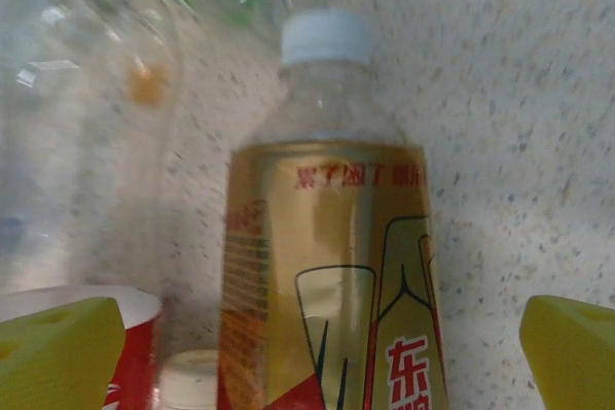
From the camera's view, would pushing the red-labelled bottle near (138, 359) on its right side make it slide toward the gold-labelled bottle near (333, 255)?
no

Of right or left, which half of the picture contains the red-labelled bottle near (138, 359)?
left

If you slide a sheet of paper down over the printed photo from its top edge, which of the gold-labelled bottle near (333, 255) or the red-labelled bottle near (138, 359) gets hidden first?
the gold-labelled bottle

Measuring in pixels up from the bottom edge of the photo, is the red-labelled bottle near (138, 359) at a greater height than the gold-labelled bottle near (333, 255)?
no

